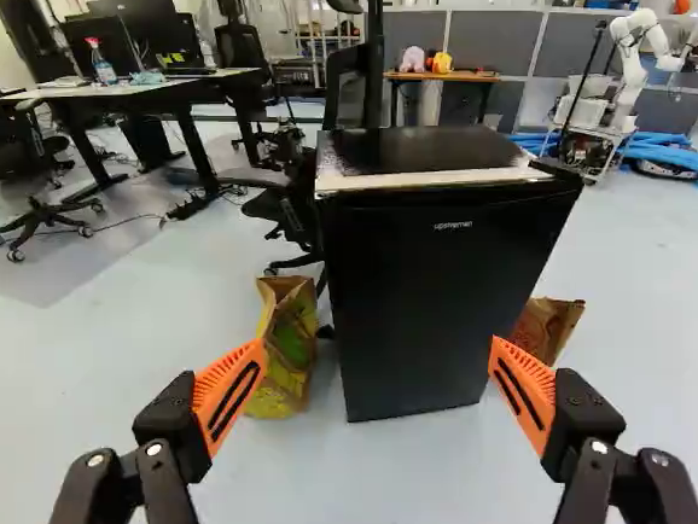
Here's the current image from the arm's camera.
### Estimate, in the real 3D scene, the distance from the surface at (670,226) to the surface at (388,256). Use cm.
about 245.4 centimetres

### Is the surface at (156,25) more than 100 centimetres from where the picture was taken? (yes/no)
yes

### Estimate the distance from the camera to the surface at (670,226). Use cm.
about 174.3 centimetres

